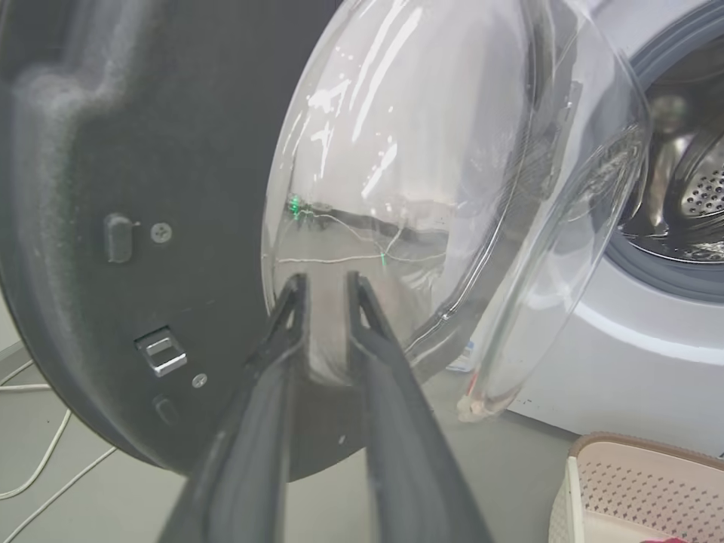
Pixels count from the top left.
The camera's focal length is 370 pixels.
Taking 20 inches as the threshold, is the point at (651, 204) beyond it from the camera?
yes
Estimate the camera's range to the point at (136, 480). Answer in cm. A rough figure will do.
58 centimeters
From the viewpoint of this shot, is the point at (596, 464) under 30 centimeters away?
no
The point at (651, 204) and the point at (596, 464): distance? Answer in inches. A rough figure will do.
22 inches
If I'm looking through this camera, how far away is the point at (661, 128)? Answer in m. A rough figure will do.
0.72 meters
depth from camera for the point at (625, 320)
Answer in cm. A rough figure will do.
54 centimeters
